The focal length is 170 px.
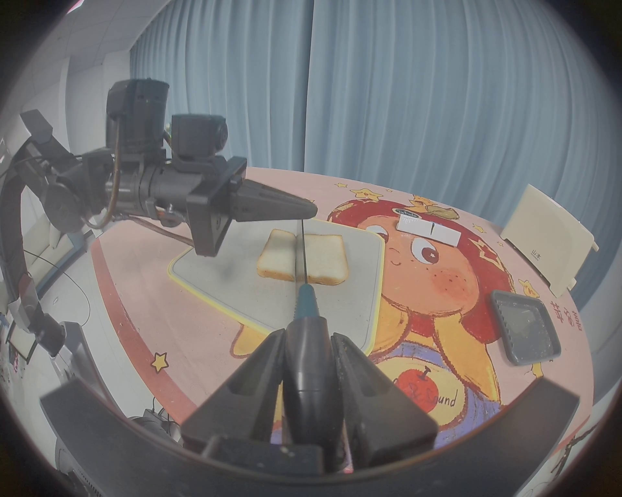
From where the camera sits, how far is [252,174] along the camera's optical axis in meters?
0.513

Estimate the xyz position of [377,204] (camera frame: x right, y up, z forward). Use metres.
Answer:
(0.153, 0.102, 0.363)

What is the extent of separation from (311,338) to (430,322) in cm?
14.9

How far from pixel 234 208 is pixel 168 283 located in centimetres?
13.8

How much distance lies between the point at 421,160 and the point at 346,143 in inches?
16.22

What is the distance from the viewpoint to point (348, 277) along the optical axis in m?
0.187

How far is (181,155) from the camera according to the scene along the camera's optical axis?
9.6 cm

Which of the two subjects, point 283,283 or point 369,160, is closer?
point 283,283

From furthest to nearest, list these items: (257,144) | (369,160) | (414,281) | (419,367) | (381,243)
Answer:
(257,144)
(369,160)
(381,243)
(414,281)
(419,367)

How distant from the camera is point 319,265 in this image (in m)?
0.187

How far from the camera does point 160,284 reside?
0.534 ft

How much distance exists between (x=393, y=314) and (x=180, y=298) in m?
0.228

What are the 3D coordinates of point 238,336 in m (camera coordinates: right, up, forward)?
(-0.064, -0.078, 0.131)

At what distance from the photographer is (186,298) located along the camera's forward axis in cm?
15.3

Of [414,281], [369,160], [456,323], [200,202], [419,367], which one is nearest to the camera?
[200,202]

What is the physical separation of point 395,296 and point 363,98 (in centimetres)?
100.1

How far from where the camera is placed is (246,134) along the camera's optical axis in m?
1.013

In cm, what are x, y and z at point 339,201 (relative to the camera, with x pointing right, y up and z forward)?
(6.3, 10.3, 35.8)

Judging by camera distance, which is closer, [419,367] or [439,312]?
[419,367]

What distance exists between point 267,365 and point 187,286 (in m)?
0.161

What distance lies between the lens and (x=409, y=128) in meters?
0.655

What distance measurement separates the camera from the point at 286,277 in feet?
0.583

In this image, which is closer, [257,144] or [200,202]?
[200,202]
